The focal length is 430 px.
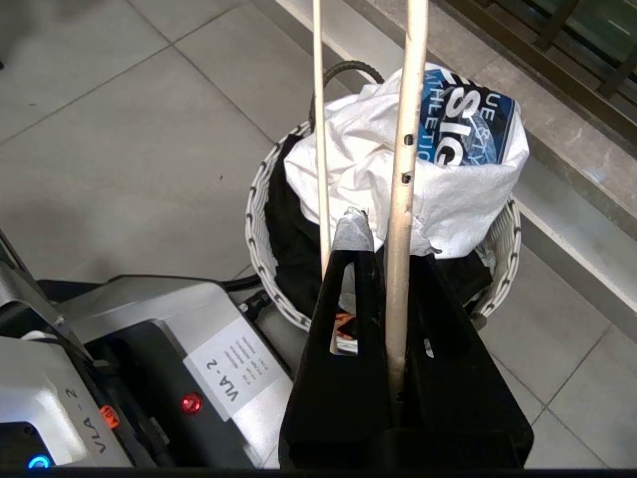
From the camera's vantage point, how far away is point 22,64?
1101 millimetres

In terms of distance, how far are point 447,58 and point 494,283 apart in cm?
43.2

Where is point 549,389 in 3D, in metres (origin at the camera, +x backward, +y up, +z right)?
(-0.813, -0.293, 0.451)

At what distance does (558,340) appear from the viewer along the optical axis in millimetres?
844

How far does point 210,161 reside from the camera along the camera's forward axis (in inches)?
39.49

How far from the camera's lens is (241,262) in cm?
91.3

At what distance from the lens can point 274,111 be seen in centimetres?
105.4

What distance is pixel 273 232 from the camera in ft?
2.05

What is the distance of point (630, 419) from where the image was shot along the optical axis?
786 millimetres

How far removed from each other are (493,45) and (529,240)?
404 millimetres

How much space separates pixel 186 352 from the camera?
0.59 metres

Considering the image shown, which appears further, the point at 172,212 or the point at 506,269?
the point at 172,212

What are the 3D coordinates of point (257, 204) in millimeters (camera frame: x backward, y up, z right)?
(-599, 48, -84)

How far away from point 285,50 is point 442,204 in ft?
2.63

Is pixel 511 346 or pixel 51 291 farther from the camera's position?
pixel 511 346

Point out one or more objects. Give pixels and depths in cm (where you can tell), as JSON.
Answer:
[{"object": "garment", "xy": [459, 192], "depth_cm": 49.3}, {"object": "round white laundry basket", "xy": [255, 226], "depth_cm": 58.0}, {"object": "thin white wire hanger", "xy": [403, 200]}]

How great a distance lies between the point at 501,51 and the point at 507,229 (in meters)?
0.37

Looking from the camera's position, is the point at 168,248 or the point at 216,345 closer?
the point at 216,345
